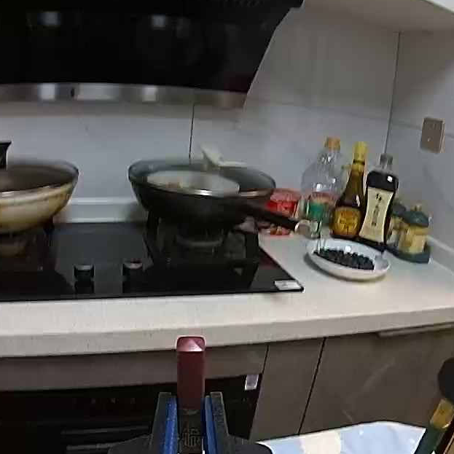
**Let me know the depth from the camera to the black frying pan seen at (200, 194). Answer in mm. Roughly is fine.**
It's roughly 846 mm from the lens.

